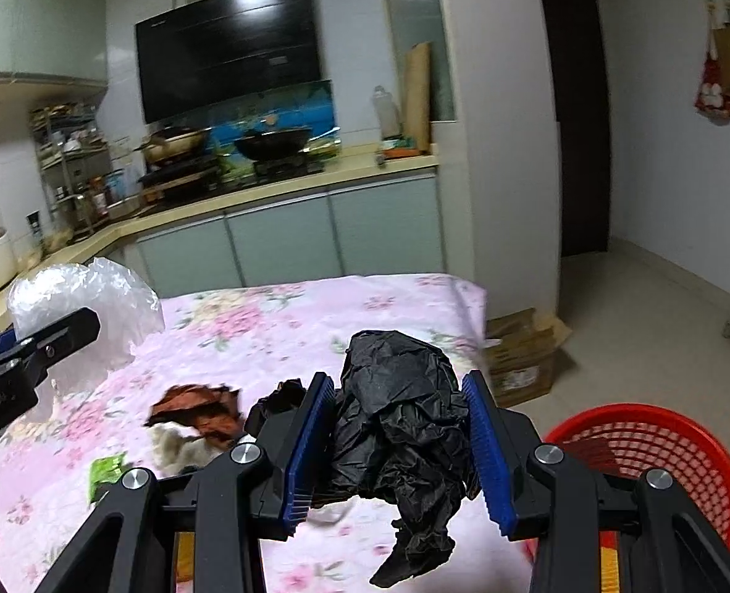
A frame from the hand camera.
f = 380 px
Q: distance between the whitish wad located at column 173, row 447 and the point at column 551, row 304? No need to be exact. Spell it out. one hundred twenty-six centimetres
Need the closer of the point at column 499, row 545 and the whitish wad located at column 173, row 447 to the camera. the point at column 499, row 545
What's the camera depth reading for the point at column 290, row 94? No need to be exact. Spell it out. one hundred fifty-seven centimetres
